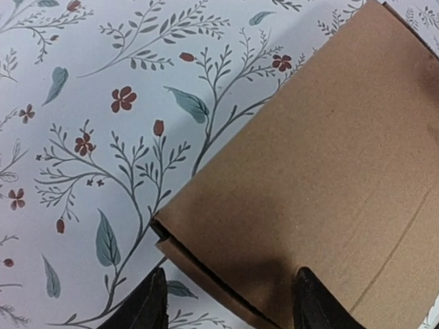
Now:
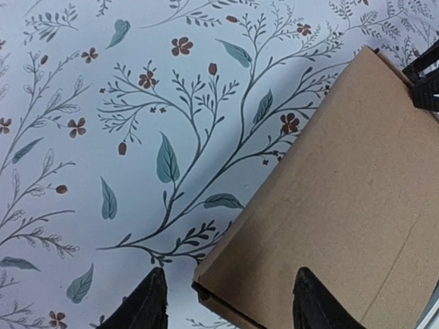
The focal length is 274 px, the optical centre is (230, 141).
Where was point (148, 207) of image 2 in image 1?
[91, 290]
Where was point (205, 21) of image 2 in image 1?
[153, 62]
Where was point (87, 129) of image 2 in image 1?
[26, 202]
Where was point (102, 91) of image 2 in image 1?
[38, 158]
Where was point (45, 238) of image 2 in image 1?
[0, 307]
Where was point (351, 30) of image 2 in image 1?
hidden
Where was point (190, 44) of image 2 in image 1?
[133, 96]
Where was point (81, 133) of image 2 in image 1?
[21, 206]
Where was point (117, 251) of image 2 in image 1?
[65, 328]
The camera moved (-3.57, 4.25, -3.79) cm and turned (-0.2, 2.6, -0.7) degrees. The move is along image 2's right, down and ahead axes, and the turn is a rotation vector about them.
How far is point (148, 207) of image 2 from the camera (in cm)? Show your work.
Same point in image 1: (91, 290)
Lens distortion: too large to triangulate
Depth ≈ 16.1 cm
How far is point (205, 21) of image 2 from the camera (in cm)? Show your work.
Same point in image 1: (153, 62)
Lens distortion: too large to triangulate
Depth ≈ 19.8 cm
